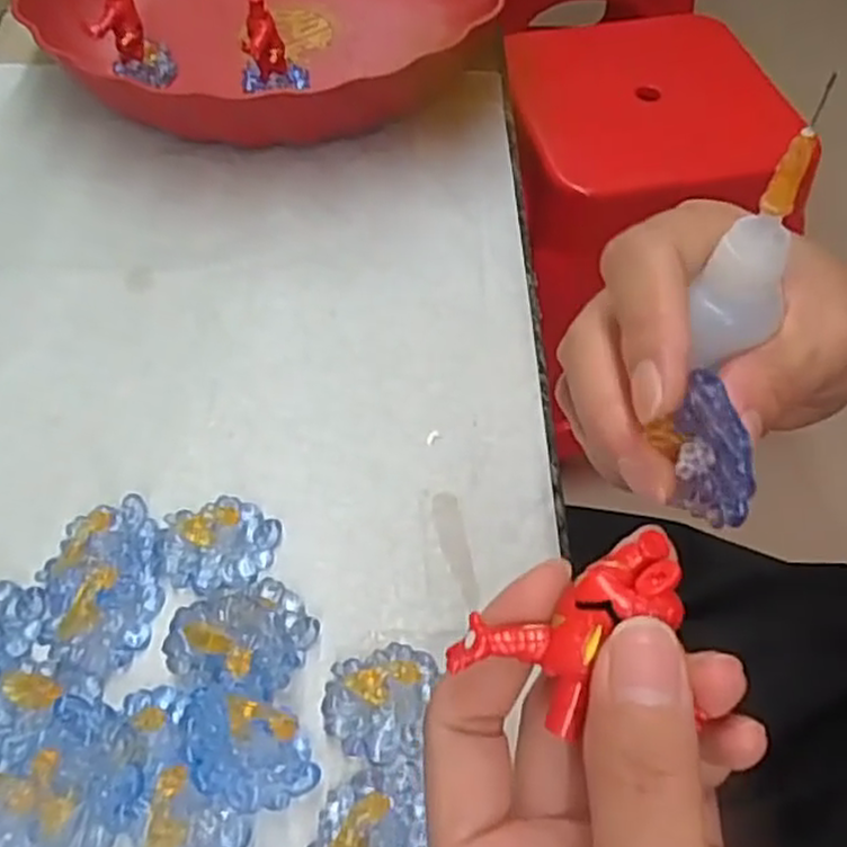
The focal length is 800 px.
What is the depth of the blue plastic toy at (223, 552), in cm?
25.6
